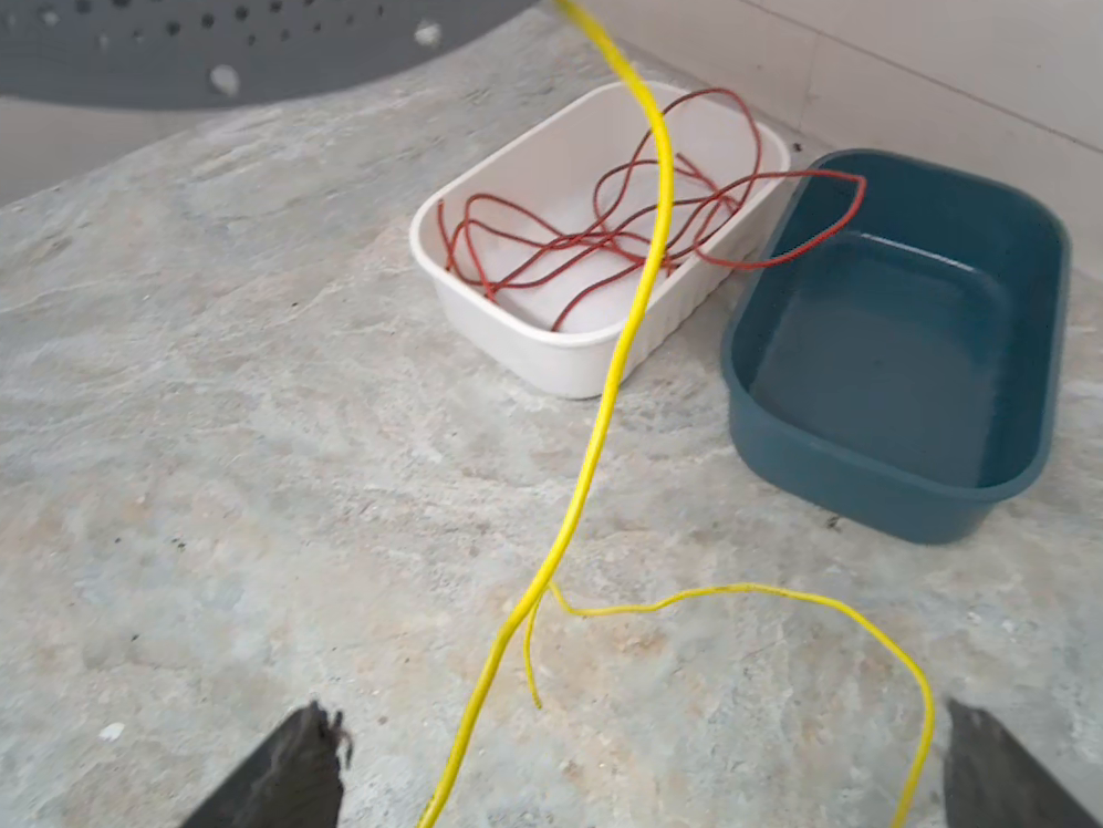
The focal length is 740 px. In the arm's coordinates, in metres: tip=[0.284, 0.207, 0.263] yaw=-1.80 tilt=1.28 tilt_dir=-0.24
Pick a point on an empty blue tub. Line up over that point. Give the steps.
Empty blue tub: at (865, 499)
Spot straight below the gripper: below the image
Gap right in the image ≈ 0.121 m
Gap up in the image ≈ 0.177 m
Image right, in the arm's axes = (cos(yaw), sin(yaw)) = (cos(-1.80), sin(-1.80)) = (-0.227, -0.974)
Image up, in the arm's axes = (-sin(yaw), cos(yaw)) = (0.974, -0.227)
Move = gap right * image right + gap up * image up = 0.121 * (-0.227, -0.974) + 0.177 * (0.974, -0.227) = (0.145, -0.158) m
Target = tip + move = (0.284, 0.207) + (0.145, -0.158) = (0.429, 0.049) m
Distance to move = sqrt(0.145^2 + (-0.158)^2) = 0.214 m
Already lined up (within 0.02 m)? 0.214 >= 0.02, so no
